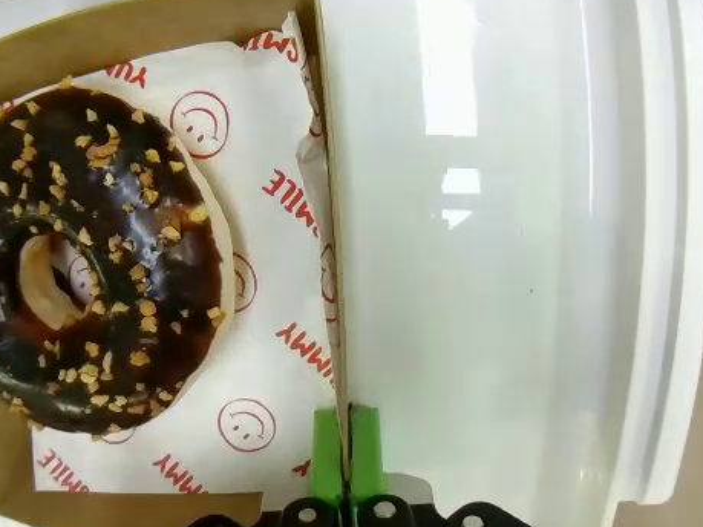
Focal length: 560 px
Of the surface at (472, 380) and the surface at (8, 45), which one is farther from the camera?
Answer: The surface at (472, 380)
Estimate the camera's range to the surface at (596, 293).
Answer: Approx. 14.0 cm
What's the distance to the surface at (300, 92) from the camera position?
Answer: Approx. 13.6 cm
